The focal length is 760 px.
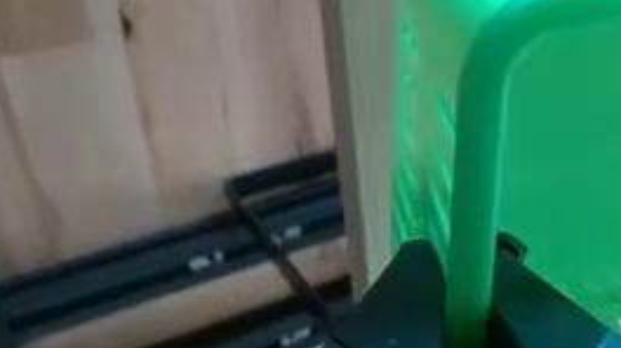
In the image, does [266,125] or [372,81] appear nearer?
[372,81]

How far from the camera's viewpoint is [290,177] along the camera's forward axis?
0.357 m

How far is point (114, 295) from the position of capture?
1.075ft

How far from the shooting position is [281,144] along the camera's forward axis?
14.26 inches

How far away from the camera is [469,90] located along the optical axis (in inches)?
2.99

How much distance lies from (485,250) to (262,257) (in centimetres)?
27.5

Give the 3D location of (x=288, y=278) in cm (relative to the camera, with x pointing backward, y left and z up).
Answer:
(-35.6, 0.9, -4.8)

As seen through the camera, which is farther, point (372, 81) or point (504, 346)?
point (372, 81)

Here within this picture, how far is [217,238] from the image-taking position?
0.343 meters

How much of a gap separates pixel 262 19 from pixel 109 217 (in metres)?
0.108

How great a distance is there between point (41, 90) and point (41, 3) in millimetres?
34

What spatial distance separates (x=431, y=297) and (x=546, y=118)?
0.260ft

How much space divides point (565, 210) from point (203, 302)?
221 millimetres

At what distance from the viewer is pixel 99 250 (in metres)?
0.344

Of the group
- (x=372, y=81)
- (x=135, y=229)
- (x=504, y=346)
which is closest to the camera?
(x=504, y=346)

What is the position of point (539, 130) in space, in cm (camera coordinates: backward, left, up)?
(-15.2, -4.7, 0.9)

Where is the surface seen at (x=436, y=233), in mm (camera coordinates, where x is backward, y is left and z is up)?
(-92, -15, -7)

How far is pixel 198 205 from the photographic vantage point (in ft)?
1.165

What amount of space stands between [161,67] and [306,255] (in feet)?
0.373

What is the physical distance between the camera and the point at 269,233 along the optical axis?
0.349 metres

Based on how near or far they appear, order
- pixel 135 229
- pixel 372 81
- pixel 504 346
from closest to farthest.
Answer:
pixel 504 346
pixel 372 81
pixel 135 229

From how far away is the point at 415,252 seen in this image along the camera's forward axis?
0.334 feet
